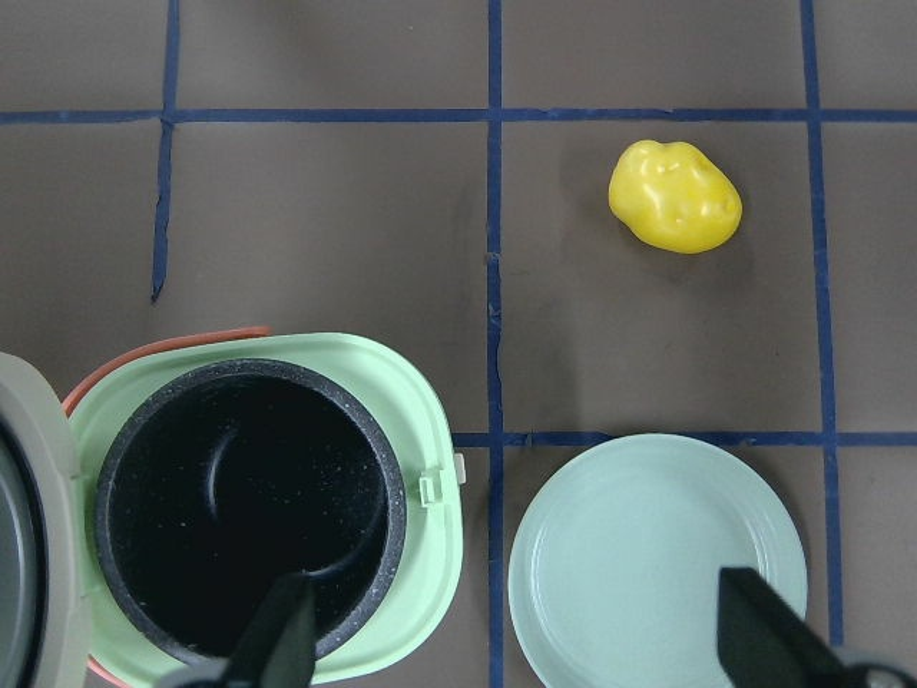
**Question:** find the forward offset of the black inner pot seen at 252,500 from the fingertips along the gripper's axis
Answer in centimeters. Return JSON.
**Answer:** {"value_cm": 23.2}

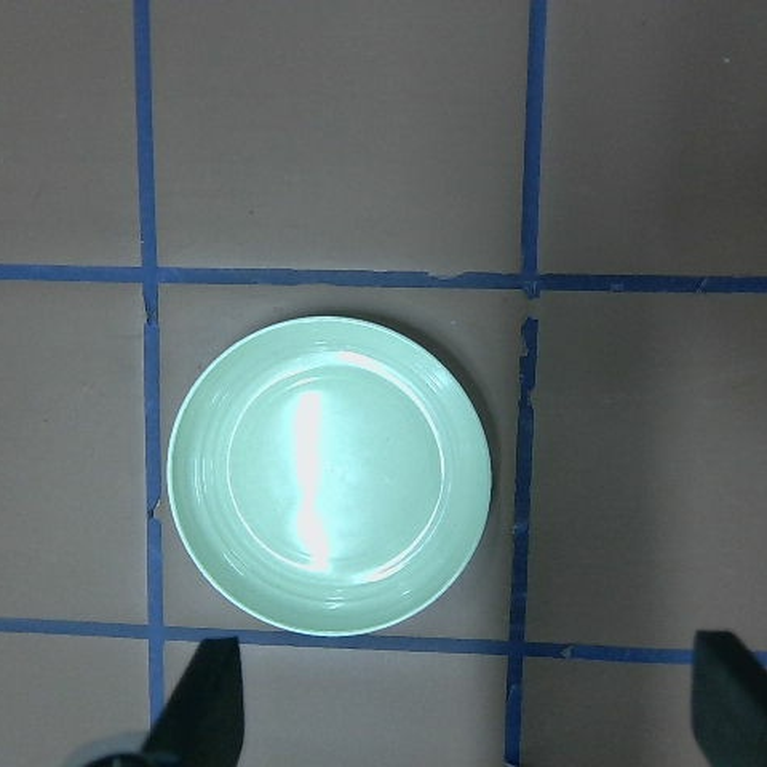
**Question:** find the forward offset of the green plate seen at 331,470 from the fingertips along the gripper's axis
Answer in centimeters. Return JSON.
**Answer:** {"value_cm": 31.9}

